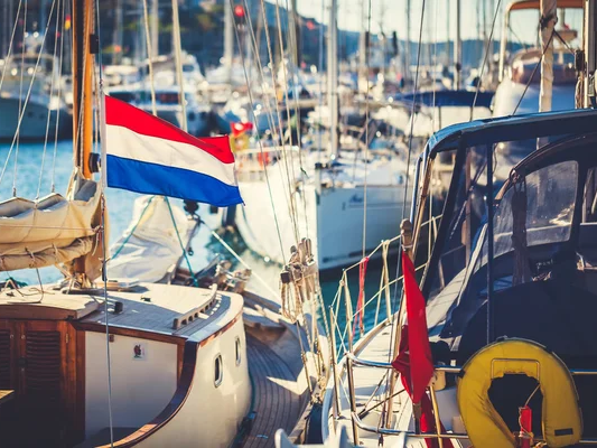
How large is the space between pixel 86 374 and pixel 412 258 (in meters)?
3.93

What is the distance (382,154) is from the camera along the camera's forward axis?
1075 inches

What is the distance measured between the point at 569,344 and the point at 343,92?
33.2 meters

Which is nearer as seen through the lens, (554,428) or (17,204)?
(554,428)

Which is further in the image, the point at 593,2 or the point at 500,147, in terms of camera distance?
the point at 593,2

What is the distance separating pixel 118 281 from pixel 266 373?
2.18 m

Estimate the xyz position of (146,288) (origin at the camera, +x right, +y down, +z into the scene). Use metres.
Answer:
(-1.82, 0.77, 10.26)

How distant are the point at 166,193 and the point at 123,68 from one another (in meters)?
66.6

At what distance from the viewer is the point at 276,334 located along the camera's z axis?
474 inches

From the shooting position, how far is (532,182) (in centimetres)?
589

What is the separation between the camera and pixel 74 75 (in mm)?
9886

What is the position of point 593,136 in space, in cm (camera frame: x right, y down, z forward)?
(202, -60, 595)

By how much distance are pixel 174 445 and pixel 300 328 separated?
4.56 meters

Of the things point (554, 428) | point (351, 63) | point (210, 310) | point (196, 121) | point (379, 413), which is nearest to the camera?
point (554, 428)

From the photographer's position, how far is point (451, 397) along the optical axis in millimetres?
6227

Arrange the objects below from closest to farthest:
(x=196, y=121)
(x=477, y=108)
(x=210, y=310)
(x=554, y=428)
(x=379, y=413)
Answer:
1. (x=554, y=428)
2. (x=379, y=413)
3. (x=210, y=310)
4. (x=477, y=108)
5. (x=196, y=121)

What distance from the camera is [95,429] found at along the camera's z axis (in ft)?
26.8

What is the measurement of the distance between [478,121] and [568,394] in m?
2.03

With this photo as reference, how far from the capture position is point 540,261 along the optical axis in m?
5.84

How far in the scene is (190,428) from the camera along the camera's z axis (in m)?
7.96

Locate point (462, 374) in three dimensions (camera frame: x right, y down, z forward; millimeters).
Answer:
(1005, 926, 5308)

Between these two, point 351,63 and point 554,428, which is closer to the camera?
point 554,428

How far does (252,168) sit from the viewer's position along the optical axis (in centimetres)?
2746
